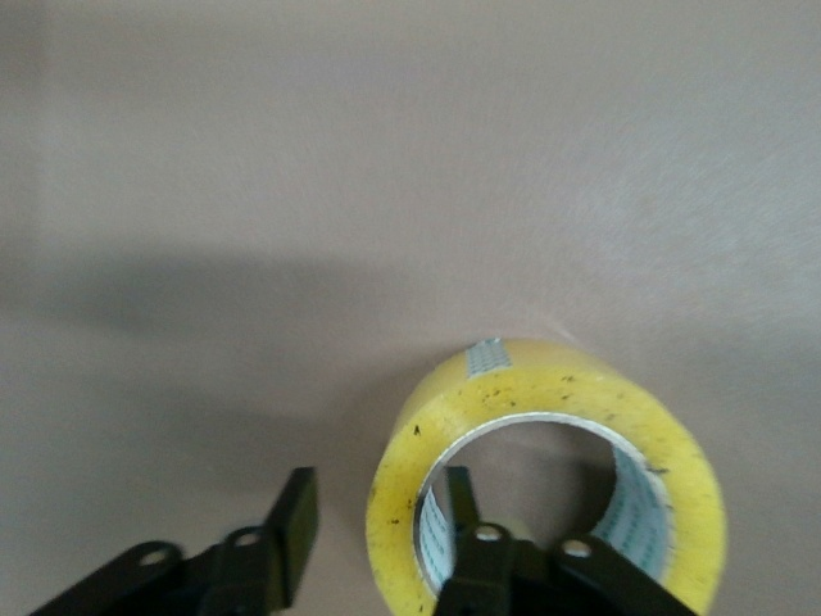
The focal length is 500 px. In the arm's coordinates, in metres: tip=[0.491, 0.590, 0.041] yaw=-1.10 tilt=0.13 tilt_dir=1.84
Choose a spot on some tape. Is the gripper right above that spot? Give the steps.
Tape: pixel (544, 494)
Going straight down, the gripper lands at: (381, 490)
Error right in the picture ≈ 0.058 m
Error up in the picture ≈ -0.016 m
Picture right, in the arm's axes = (cos(yaw), sin(yaw)) = (cos(-1.10), sin(-1.10)) = (0.454, -0.891)
Picture up, in the arm's axes = (-sin(yaw), cos(yaw)) = (0.891, 0.454)
Move = error right × picture right + error up × picture up = 0.058 × (0.454, -0.891) + (-0.016) × (0.891, 0.454) = (0.012, -0.059) m
New position = tip + move = (0.491, 0.590) + (0.012, -0.059) = (0.503, 0.531) m
Distance to move = √(0.012² + (-0.059)²) = 0.060 m
Lined up (within 0.02 m)? 0.060 ≥ 0.02, so no
